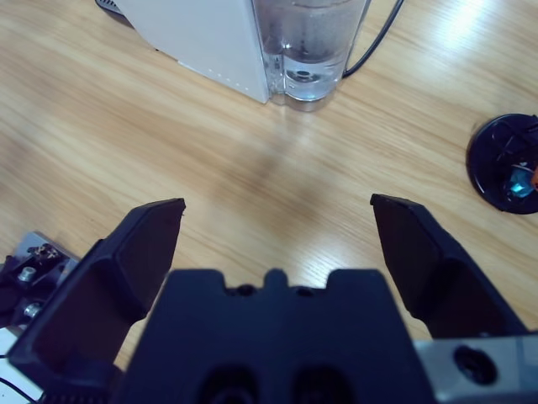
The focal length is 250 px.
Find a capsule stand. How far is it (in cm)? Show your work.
Location: (504, 164)
Edges: (501, 115), (501, 210)
Size in the image = 210 − 115 = 95 px
Actual size ≈ 10.3 cm
Depth = focal length × actual size / size in the image = 250 × 10.3 / 95 = 27.1 cm
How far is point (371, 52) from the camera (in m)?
0.288
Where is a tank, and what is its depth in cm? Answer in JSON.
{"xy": [307, 50], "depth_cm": 19.3}
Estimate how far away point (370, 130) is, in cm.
28.5
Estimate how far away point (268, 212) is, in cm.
28.8
